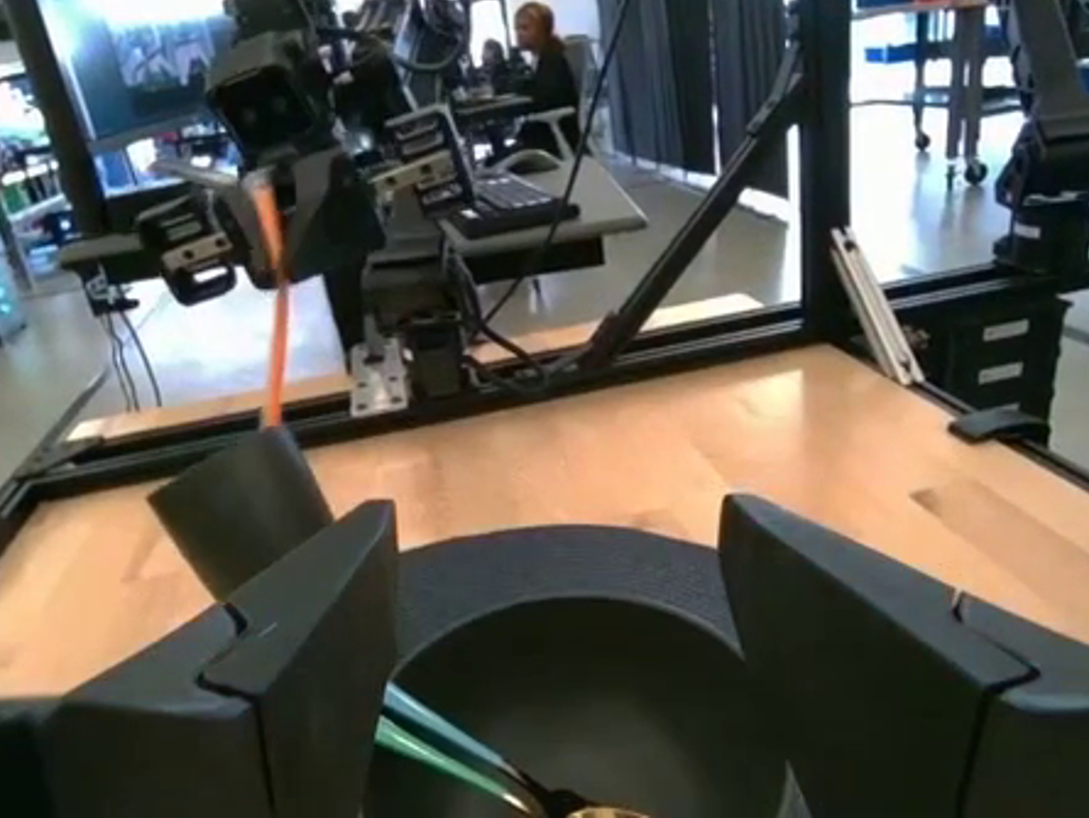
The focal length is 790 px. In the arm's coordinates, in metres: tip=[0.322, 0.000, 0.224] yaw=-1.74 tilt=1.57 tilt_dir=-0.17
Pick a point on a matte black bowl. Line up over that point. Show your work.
Matte black bowl: at (588, 674)
Where the gripper would land: below the image
Gap right in the image ≈ 0.006 m
Gap up in the image ≈ 0.177 m
Image right, in the arm's axes = (cos(yaw), sin(yaw)) = (cos(-1.74), sin(-1.74)) = (-0.168, -0.986)
Image up, in the arm's axes = (-sin(yaw), cos(yaw)) = (0.986, -0.168)
Move = gap right × image right + gap up × image up = 0.006 × (-0.168, -0.986) + 0.177 × (0.986, -0.168) = (0.174, -0.036) m
Goal = tip + move = (0.322, 0.000) + (0.174, -0.036) = (0.496, -0.036) m
Length of the move = √(0.174² + (-0.036)²) = 0.178 m
Lined up before moving (within 0.02 m)? 0.178 ≥ 0.02, so no
